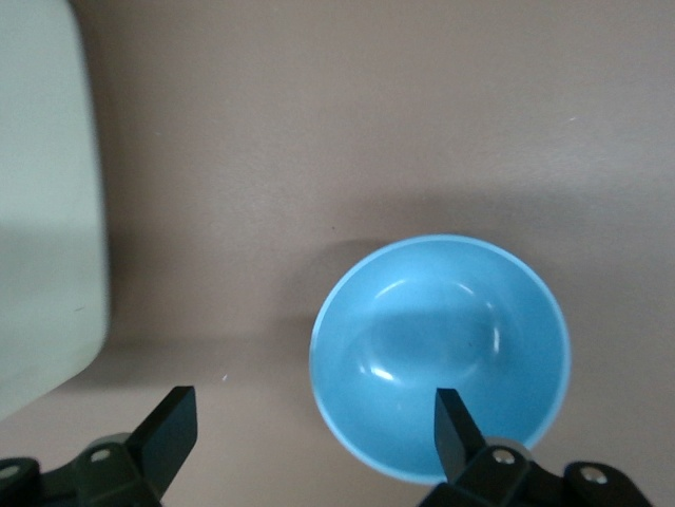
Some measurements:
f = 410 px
depth to point x=58, y=241	201 mm.
true distance point x=587, y=355 to point x=459, y=191	137 mm.
point x=576, y=488 to point x=63, y=355 straight line	231 mm.
additional distance point x=587, y=355 beyond point x=576, y=488	171 mm.
camera-to-point x=459, y=191 distance	254 mm.
